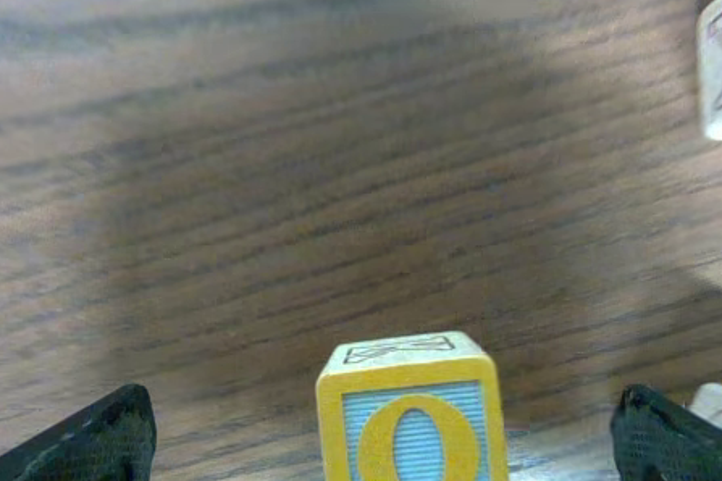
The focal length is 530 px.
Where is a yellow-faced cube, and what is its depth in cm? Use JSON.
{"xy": [409, 393], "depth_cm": 8.4}
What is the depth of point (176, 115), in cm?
11.9
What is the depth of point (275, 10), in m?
0.121
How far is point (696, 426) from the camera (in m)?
0.075
